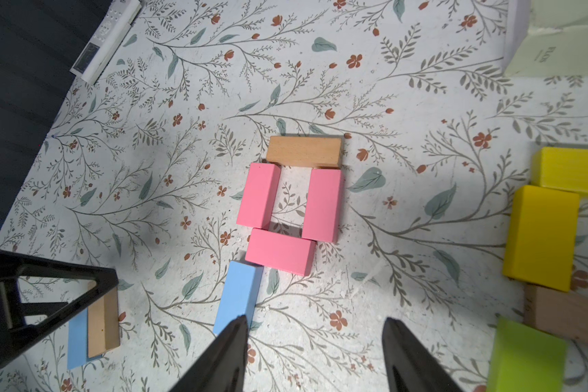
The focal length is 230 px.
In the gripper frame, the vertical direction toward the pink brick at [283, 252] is down.
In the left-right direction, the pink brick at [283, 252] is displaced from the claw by 32mm to the left.
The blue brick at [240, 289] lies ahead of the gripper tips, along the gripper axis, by 89mm.
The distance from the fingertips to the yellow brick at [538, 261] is 152mm.
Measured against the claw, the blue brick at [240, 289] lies left.
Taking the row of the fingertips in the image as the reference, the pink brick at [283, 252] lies above it.
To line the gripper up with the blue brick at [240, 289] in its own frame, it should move 71mm to the left and 71mm down.
